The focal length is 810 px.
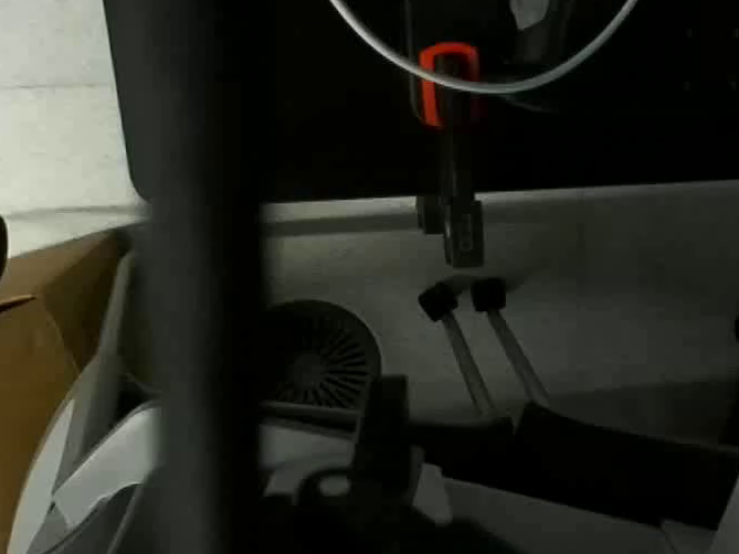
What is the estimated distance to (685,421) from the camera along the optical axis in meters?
1.340

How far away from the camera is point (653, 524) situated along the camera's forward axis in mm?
823

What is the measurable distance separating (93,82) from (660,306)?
899mm

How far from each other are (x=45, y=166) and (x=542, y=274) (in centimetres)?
72.7

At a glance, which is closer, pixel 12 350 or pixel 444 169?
pixel 444 169

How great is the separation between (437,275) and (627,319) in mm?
325

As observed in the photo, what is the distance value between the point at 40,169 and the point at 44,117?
0.233 feet

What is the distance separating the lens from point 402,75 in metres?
0.428

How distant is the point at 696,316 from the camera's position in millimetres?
1287

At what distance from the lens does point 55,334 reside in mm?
917

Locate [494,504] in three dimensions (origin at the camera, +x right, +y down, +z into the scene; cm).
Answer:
(12.3, 22.6, 78.4)

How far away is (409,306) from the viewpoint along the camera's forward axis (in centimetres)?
127.6

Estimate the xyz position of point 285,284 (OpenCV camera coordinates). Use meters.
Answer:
(-0.123, 0.012, 1.263)

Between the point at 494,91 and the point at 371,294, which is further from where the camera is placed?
the point at 371,294

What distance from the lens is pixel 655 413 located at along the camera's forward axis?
133.5 cm

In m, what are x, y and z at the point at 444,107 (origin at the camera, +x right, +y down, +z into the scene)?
(0.038, -0.083, 0.401)

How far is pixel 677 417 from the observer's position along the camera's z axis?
1.338 meters

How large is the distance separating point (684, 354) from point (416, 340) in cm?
45.4

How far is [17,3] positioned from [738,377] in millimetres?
1211

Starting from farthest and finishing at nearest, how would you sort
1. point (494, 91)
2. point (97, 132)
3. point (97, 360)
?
point (97, 132) → point (97, 360) → point (494, 91)

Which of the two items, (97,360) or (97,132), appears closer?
(97,360)

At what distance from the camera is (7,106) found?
3.857ft

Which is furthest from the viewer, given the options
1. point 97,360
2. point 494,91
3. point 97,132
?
point 97,132
